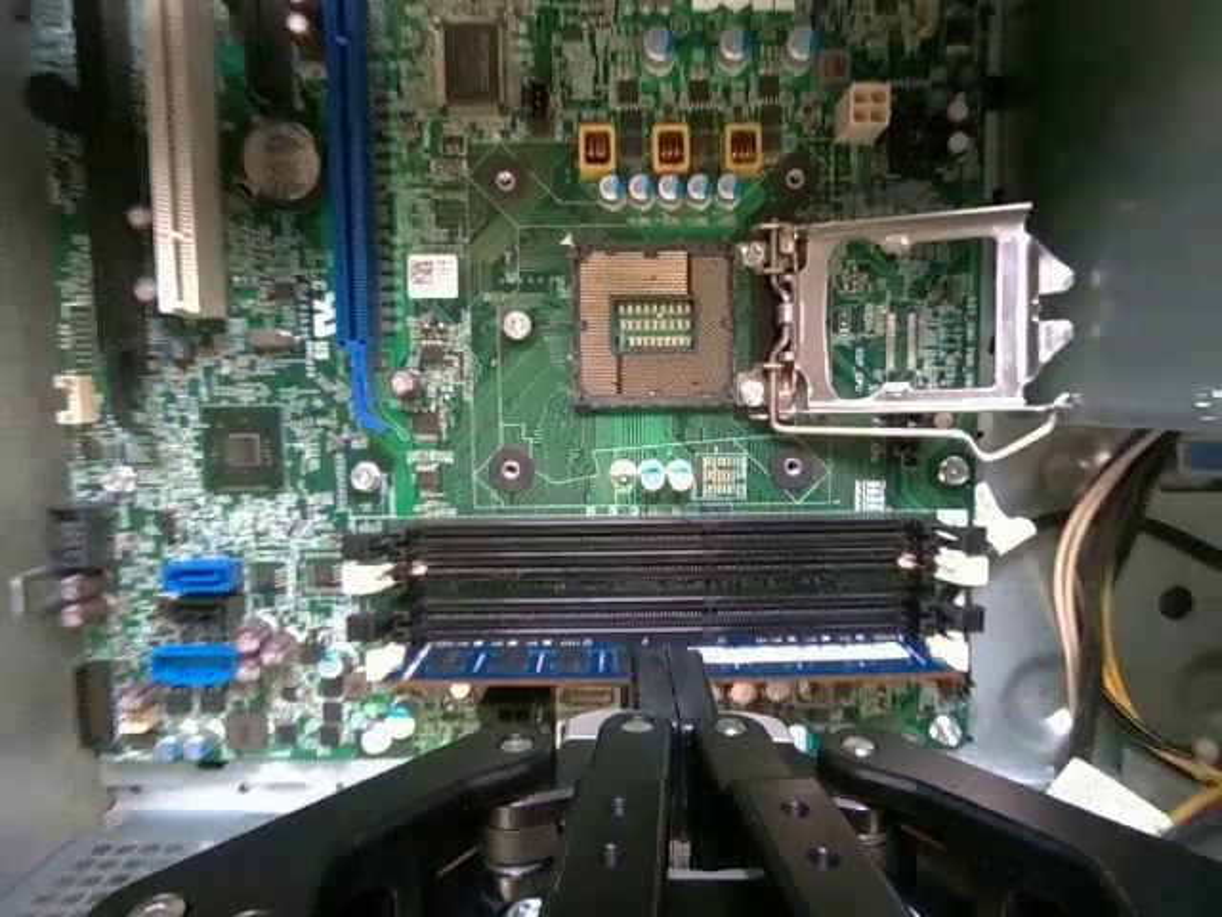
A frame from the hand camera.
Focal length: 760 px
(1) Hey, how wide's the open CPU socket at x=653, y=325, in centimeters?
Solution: Maybe 4.0 centimeters.
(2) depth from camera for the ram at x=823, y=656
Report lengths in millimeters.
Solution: About 190 millimeters.
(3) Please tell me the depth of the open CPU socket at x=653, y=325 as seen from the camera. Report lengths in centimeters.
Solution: 19.8 centimeters, roughly.
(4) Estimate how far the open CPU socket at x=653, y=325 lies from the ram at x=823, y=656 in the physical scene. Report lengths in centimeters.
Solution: Straight line: 9.5 centimeters.
